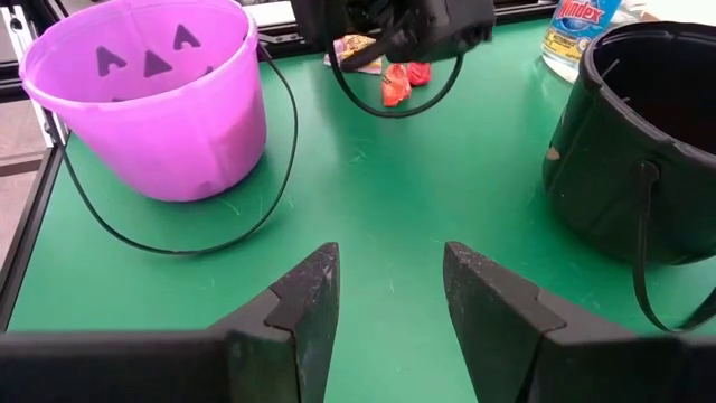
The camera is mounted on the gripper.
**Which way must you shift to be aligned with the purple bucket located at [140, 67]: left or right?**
I'm going with left.

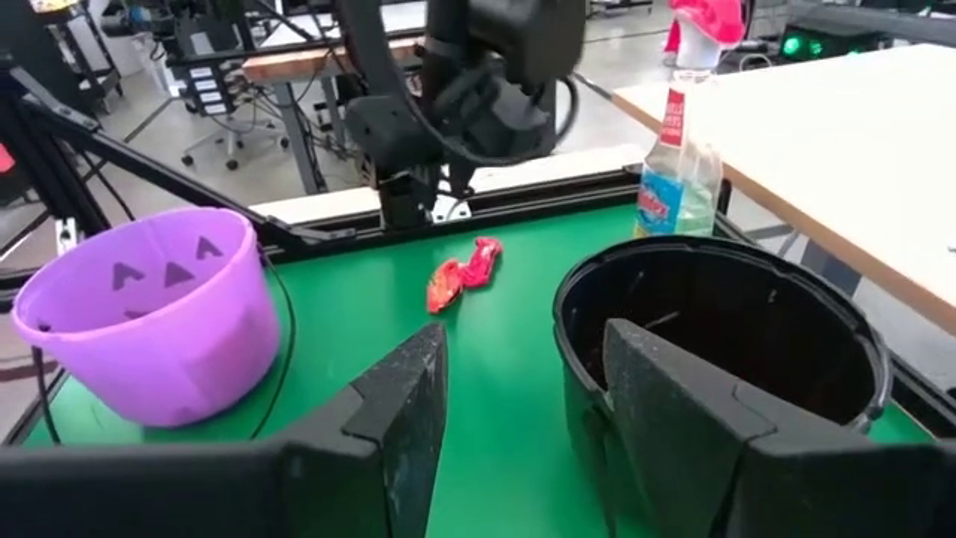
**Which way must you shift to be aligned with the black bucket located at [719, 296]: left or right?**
I'm going with right.

